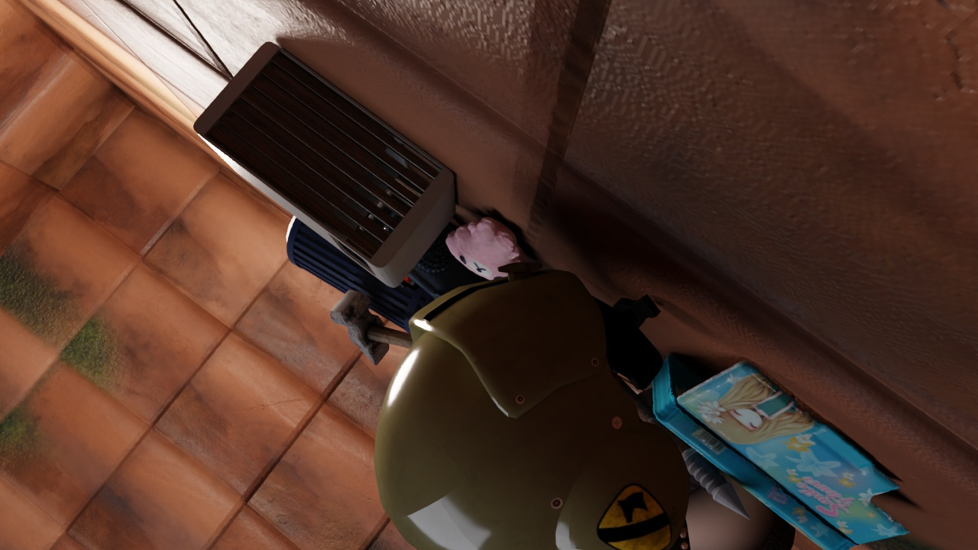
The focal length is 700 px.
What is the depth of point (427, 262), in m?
0.845
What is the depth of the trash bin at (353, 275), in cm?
101.4
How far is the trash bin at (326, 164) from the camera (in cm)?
71.1
